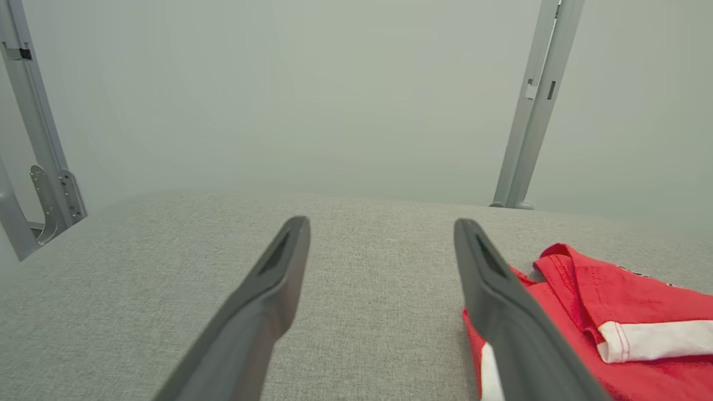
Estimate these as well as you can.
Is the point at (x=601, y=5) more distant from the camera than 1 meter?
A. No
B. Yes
A
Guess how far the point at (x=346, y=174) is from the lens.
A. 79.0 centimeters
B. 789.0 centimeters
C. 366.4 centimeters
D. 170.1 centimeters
A
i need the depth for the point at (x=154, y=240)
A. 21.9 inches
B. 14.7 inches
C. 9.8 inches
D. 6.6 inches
B
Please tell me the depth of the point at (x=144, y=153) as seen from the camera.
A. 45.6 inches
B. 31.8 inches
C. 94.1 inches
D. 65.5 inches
B
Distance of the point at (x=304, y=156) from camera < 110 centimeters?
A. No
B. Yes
B
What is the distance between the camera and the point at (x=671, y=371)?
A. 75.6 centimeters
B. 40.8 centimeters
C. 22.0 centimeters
C
